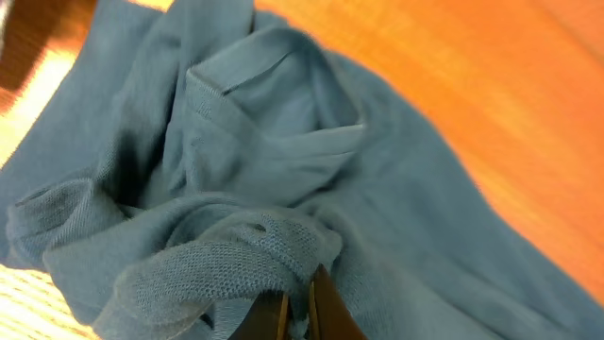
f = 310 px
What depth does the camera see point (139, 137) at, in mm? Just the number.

205

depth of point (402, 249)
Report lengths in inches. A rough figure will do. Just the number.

11

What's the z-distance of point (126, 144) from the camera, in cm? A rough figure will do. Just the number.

20

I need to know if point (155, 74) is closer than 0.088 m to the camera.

no

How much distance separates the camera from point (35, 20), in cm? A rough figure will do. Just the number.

22

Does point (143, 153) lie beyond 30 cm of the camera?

no

